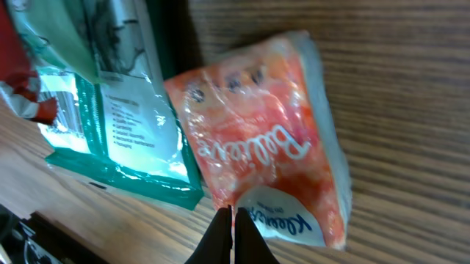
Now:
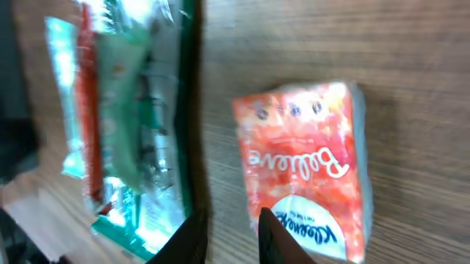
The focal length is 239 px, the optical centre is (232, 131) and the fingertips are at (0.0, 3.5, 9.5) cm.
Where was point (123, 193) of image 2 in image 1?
[78, 99]
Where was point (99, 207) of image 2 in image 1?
[28, 105]
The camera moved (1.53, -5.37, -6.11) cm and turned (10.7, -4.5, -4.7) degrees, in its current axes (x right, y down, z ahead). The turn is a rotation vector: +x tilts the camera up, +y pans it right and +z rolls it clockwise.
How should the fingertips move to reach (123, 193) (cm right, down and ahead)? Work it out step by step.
Match in image 1: (78, 99)
Lens distortion: small
Without the rotation = (78, 99) rotated by (-10.7, 4.5, 4.7) degrees = (106, 133)
Parallax in y = 133 - 193 = -60 px
Pixels from centre = 133 - 131 = 2 px
Depth = (focal length · move down - pixels from centre · move ahead) / parallax = (239 · (-5.37) - 2 · (-6.11)) / (-60) = (-1283.43 - (-12.22)) / (-60) = -1271.21 / (-60) = 21.2 cm
Right of the camera = (x - centre x) · depth / focal length = (123 - 232) · 21.2 / 239 = -9.7 cm
Down from the camera = (y - centre y) · depth / focal length = (193 - 131) · 21.2 / 239 = 5.5 cm
Offset = (right, down, depth) - fingertips = (-9.7, 5.5, 21.2) - (0.0, 3.5, 9.5) = (-9.7, 2.0, 11.7) cm
Between the fingers? no
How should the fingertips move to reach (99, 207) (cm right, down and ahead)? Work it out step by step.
Match in image 1: (28, 105)
Lens distortion: small
Without the rotation = (28, 105) rotated by (-10.7, 4.5, 4.7) degrees = (61, 135)
Parallax in y = 135 - 207 = -72 px
Pixels from centre = 135 - 131 = 4 px
Depth = (focal length · move down - pixels from centre · move ahead) / parallax = (239 · (-5.37) - 4 · (-6.11)) / (-72) = (-1283.43 - (-24.44)) / (-72) = -1258.99 / (-72) = 17.5 cm
Right of the camera ≈ -9.9 cm
Down from the camera ≈ 5.6 cm
Offset = (right, down, depth) - fingertips = (-9.9, 5.6, 17.5) - (0.0, 3.5, 9.5) = (-9.9, 2.1, 8.0) cm
Between the fingers? no
